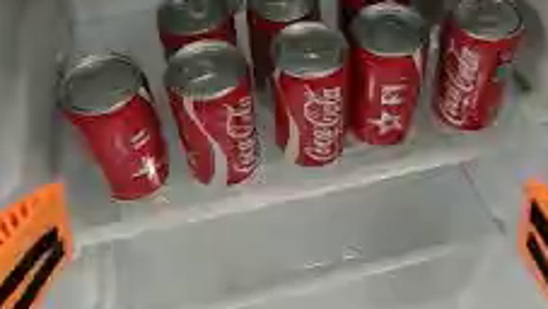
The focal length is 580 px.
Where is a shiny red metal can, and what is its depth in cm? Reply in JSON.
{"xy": [208, 95], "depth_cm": 36.7}
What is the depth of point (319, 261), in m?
0.566
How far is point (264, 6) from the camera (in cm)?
42.2
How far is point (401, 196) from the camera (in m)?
0.549
